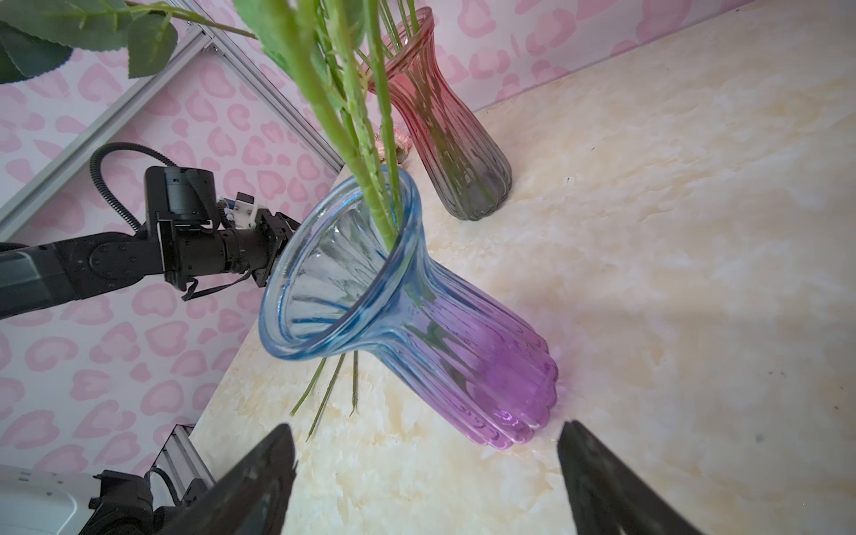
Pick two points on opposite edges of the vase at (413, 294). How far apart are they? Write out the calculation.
Actual size ≈ 20.5 cm
Edges: (288, 241), (548, 352)
Apparent size = √((548 - 288)² + (352 - 241)²) = 283 px
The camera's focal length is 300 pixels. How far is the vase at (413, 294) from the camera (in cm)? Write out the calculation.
Depth = focal length × actual size / apparent size = 300 × 20.5 / 283 = 21.7 cm
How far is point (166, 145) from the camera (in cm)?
64.0
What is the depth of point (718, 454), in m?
0.186
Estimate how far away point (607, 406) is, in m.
0.231
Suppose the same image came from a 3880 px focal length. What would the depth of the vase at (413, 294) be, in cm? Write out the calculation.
Depth = focal length × actual size / apparent size = 3880 × 20.5 / 283 = 281.1 cm
